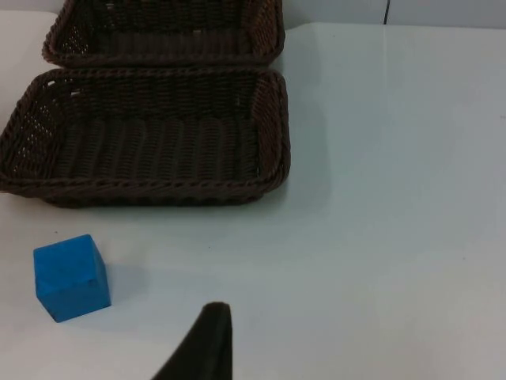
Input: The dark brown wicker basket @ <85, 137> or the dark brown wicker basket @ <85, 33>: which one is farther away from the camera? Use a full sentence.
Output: Ranking the dark brown wicker basket @ <85, 137> and the dark brown wicker basket @ <85, 33> by depth, the farther comes out as the dark brown wicker basket @ <85, 33>.
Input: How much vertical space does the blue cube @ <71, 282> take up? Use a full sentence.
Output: The blue cube @ <71, 282> rises 0.050m from the tabletop.
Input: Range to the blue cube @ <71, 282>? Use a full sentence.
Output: From where the picture was taken, the blue cube @ <71, 282> is about 0.403m away.
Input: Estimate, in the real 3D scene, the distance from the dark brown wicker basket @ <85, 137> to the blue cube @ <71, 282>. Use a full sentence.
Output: The dark brown wicker basket @ <85, 137> and the blue cube @ <71, 282> sit about 0.227m from each other.
